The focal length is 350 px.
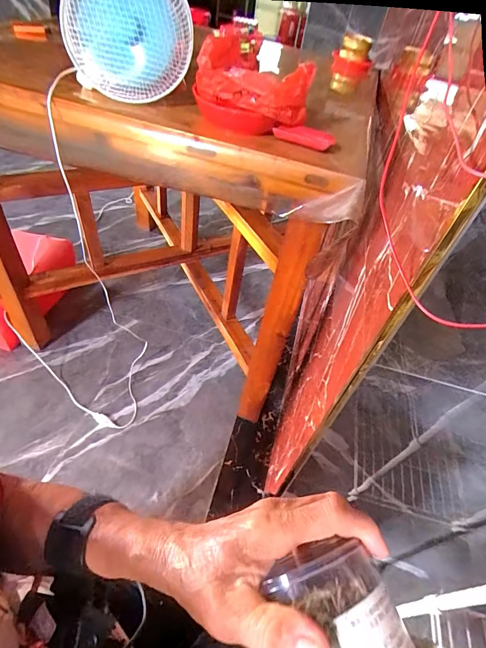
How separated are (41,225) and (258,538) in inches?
95.94

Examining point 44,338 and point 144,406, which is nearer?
point 144,406

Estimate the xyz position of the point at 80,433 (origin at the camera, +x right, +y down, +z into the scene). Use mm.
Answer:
(-538, 362, 1171)

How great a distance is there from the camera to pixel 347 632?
6.67 inches

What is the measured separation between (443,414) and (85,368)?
3.917 feet

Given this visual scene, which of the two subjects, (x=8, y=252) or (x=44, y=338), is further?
(x=44, y=338)

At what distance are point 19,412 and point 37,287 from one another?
43.8 centimetres

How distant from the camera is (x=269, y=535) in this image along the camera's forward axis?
199mm

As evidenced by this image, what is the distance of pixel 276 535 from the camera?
0.199 meters

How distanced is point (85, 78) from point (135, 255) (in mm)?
663

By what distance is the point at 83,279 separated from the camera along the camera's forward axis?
4.158 ft

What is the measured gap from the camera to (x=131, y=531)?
0.249 m

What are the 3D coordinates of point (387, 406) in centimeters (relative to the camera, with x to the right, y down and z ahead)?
(19.7, 11.3, 48.3)

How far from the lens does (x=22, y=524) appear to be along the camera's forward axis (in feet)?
0.892

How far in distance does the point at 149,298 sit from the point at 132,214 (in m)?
0.607

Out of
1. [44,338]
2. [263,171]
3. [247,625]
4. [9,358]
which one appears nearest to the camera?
[247,625]

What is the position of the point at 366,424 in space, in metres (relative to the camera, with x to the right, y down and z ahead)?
(0.183, 0.149, 0.522)

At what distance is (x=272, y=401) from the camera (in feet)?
4.363

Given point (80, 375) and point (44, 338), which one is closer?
point (80, 375)

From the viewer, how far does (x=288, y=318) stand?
2.810 ft

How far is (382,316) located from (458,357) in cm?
9.2

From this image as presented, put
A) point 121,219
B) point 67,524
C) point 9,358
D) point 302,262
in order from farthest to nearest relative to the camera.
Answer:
point 121,219 → point 9,358 → point 302,262 → point 67,524

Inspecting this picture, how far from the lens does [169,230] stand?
1.877 meters
